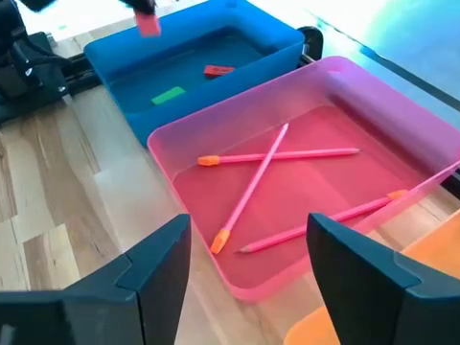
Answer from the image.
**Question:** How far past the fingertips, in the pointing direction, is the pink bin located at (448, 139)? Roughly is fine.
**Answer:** 190 mm

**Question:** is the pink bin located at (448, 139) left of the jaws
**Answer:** no

